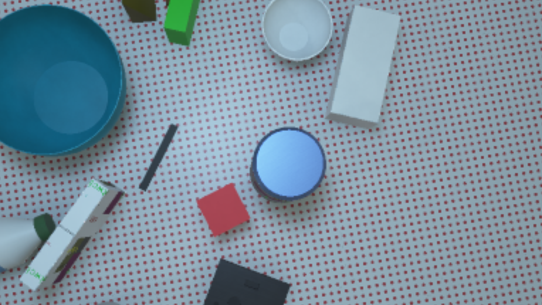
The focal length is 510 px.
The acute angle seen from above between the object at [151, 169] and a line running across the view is 64°.
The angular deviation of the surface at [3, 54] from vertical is 17°.
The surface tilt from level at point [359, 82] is 0°.
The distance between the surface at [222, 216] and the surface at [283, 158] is 10.7 centimeters.
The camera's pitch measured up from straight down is 8°.
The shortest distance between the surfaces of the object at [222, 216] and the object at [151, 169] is 6.3 centimeters.
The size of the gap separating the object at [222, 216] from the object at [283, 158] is 2.1 centimeters.
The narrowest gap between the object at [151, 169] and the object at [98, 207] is 1.6 centimeters.
